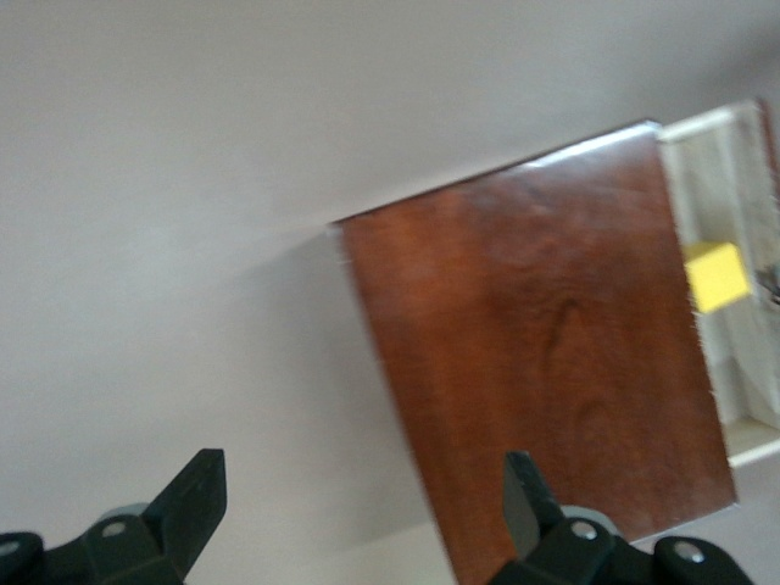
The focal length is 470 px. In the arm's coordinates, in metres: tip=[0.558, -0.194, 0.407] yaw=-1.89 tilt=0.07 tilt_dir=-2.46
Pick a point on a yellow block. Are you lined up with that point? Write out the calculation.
Yellow block: pixel (713, 262)
Where the gripper would land: (366, 306)
Offset right in the image ≈ 0.319 m
Offset up in the image ≈ 0.056 m
Image right, in the arm's axes = (cos(yaw), sin(yaw)) = (cos(-1.89), sin(-1.89)) = (-0.314, -0.949)
Image up, in the arm's axes = (-sin(yaw), cos(yaw)) = (0.949, -0.314)
Move = offset right · image right + offset up · image up = 0.319 · (-0.314, -0.949) + 0.056 · (0.949, -0.314) = (-0.047, -0.320) m
New position = tip + move = (0.558, -0.194) + (-0.047, -0.320) = (0.511, -0.514) m
Length of the move = √((-0.047)² + (-0.320)²) = 0.323 m
Lined up (within 0.02 m)? 0.323 ≥ 0.02, so no
